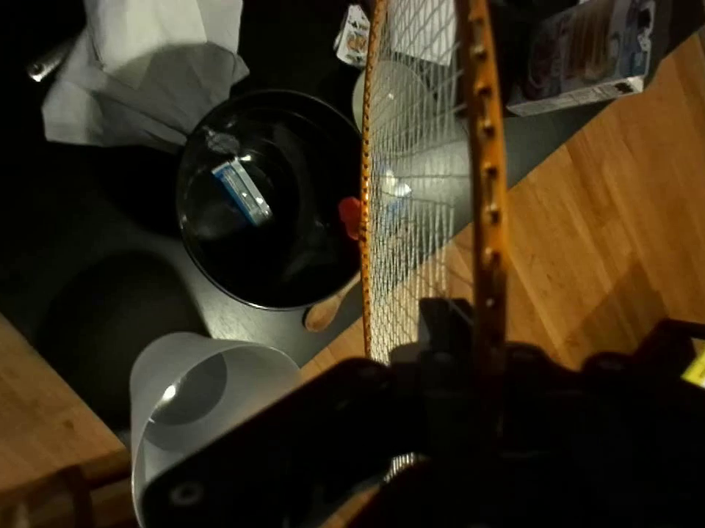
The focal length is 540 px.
> is the whitish translucent bin at column 175, row 411 closer than 0.5 m to the camera
(Y/N)
N
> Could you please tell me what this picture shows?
A dimly lit view from above shows an orange-framed racket held by a dark gripper, over a black bowl with a small blue and white item in it, a translucent whitish bin and other household items.
> What distance is there between the spot at pixel column 55, row 427 and the spot at pixel column 660, row 203 in m? Leave out the unit.
2.66
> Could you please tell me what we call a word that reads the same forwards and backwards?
A palindrome
> how much farther is the spot at pixel column 513, row 286 compared to the spot at pixel column 557, row 23
[m] Leave out the unit.
1.08
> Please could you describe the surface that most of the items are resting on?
Most of them are on a dark, nearly black surface, with wood visible beside it.
> Determine the distance from the spot at pixel column 557, row 23 to the whitish translucent bin at column 175, row 411. [m] Leave out the unit.
1.04
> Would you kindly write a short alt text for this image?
A gripper holds a strung racket above a cluttered dark surface.
